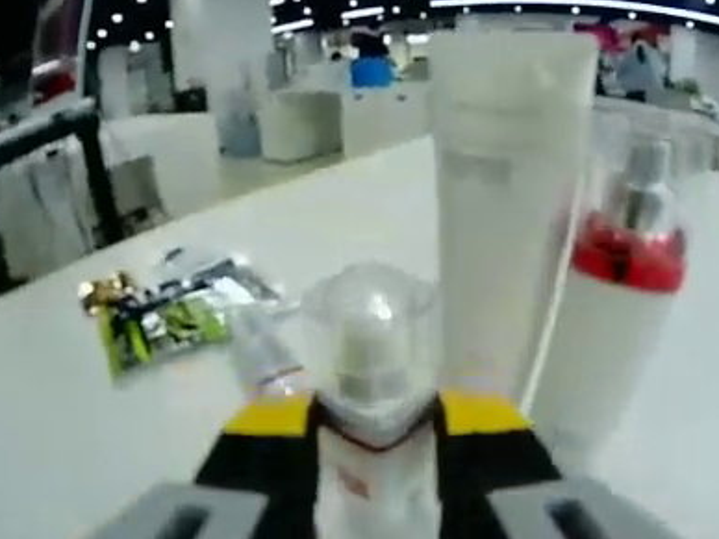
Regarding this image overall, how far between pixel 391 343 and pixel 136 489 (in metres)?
0.173

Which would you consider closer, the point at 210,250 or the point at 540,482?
the point at 540,482

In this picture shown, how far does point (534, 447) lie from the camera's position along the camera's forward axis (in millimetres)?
74

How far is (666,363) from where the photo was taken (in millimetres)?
197

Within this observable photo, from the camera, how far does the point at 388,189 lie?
21.42 inches

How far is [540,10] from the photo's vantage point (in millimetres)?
4316

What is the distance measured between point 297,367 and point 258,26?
4.785 m

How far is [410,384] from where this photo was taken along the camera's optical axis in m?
0.095

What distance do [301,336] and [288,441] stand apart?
0.188 m

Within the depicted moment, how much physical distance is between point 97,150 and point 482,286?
0.754m

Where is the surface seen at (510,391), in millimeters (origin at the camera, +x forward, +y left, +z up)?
(144, -60, -51)

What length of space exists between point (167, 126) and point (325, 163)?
1918mm

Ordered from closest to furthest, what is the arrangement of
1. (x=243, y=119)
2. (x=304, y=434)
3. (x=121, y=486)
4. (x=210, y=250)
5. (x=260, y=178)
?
(x=304, y=434) < (x=121, y=486) < (x=210, y=250) < (x=260, y=178) < (x=243, y=119)

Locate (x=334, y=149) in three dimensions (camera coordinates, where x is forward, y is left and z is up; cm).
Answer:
(373.5, 25.6, 119.7)

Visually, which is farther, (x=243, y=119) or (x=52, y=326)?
(x=243, y=119)

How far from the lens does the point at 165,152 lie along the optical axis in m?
1.697

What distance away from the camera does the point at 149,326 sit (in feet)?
0.910

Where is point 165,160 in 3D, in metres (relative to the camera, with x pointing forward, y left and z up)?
(1.713, 0.977, 0.520)

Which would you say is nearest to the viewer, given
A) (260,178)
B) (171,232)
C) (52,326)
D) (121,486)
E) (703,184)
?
(121,486)

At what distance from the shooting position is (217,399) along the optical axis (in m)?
0.218

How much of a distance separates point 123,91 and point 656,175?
19.200 ft

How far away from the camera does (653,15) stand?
3485 millimetres

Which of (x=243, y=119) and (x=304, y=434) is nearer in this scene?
(x=304, y=434)
